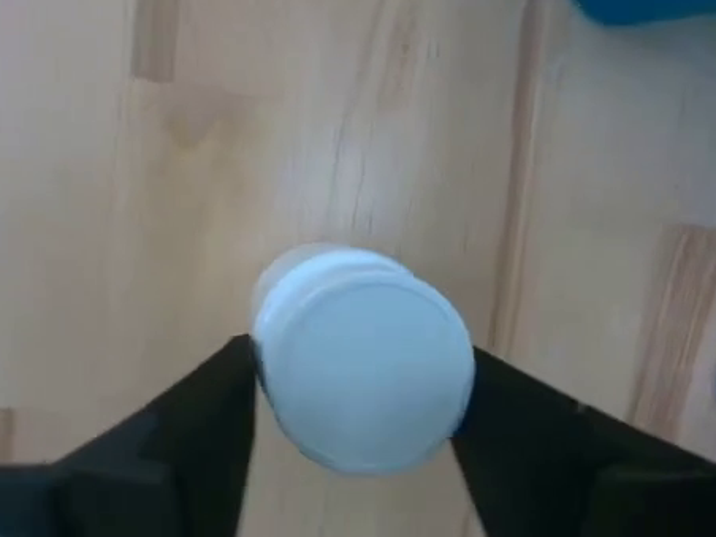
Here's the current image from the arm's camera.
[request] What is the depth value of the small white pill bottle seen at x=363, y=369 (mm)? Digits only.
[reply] 87
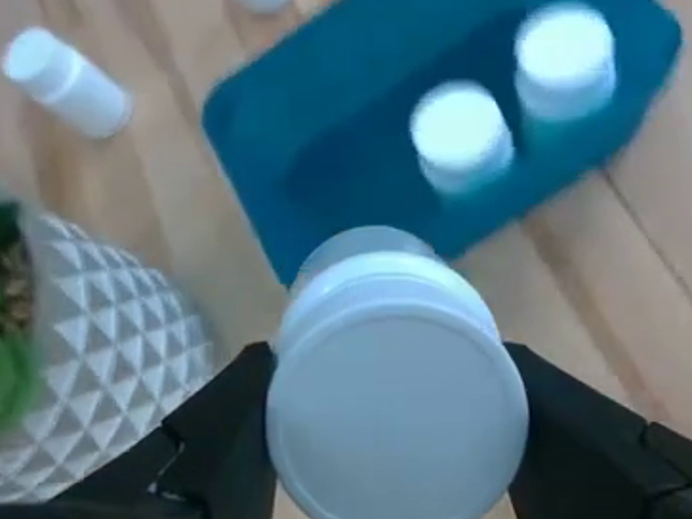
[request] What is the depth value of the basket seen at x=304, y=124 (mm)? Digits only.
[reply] 351
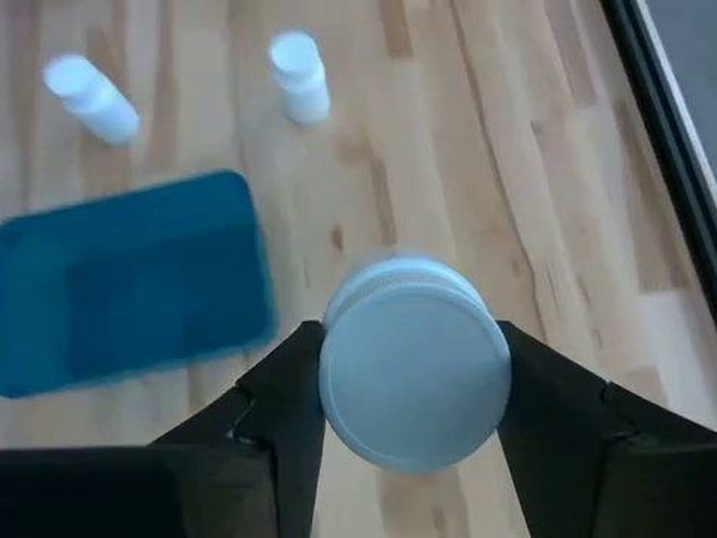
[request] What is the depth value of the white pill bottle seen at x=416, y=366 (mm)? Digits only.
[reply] 85
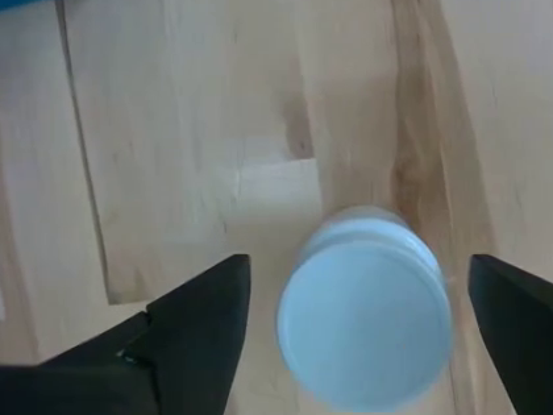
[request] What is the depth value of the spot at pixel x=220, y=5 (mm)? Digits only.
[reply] 156
